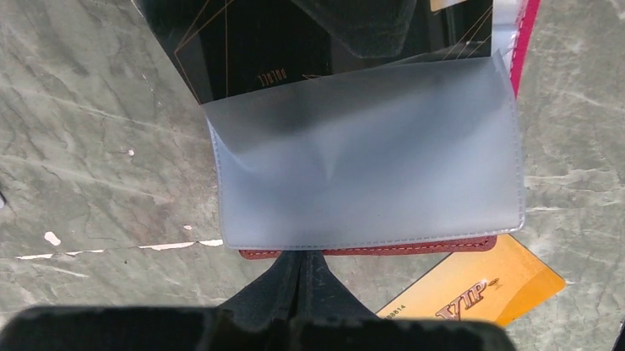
Q1. left/right distance from the fingertips to the orange card at [483, 286]
Use mm.
A1. right: 80

